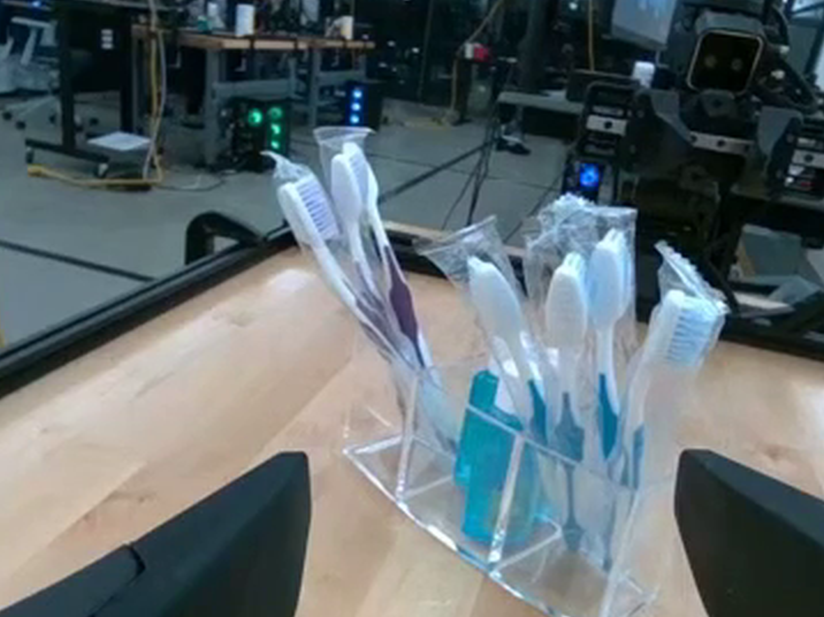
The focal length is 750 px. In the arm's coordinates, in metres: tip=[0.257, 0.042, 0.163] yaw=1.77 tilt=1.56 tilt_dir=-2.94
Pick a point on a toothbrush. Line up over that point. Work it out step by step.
Toothbrush: at (569, 438)
Going straight down, the gripper lands: below the picture
Error right in the picture ~ 0.065 m
Error up in the picture ~ 0.192 m
Picture right, in the arm's axes = (cos(yaw), sin(yaw)) = (cos(1.77), sin(1.77)) = (-0.198, 0.980)
Picture up, in the arm's axes = (-sin(yaw), cos(yaw)) = (-0.980, -0.198)
Move = error right * picture right + error up * picture up = 0.065 * (-0.198, 0.980) + 0.192 * (-0.980, -0.198) = (-0.201, 0.026) m
Target = tip + move = (0.257, 0.042) + (-0.201, 0.026) = (0.056, 0.068) m
Length of the move = sqrt((-0.201)**2 + 0.026**2) = 0.203 m
Lined up already (within 0.02 m)? 0.203 >= 0.02, so no
